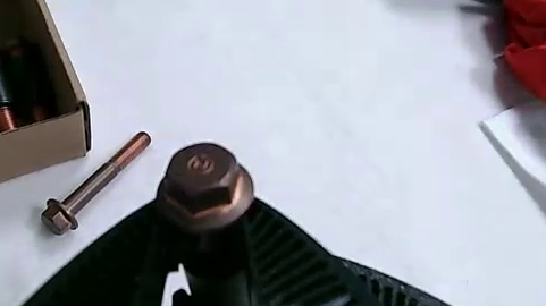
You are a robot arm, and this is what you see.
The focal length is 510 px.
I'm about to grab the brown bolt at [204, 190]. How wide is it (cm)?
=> roughly 2.1 cm
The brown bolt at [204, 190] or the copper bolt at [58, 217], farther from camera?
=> The more distant is the copper bolt.
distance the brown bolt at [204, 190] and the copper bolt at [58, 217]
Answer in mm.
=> Roughly 168 mm in a straight line.
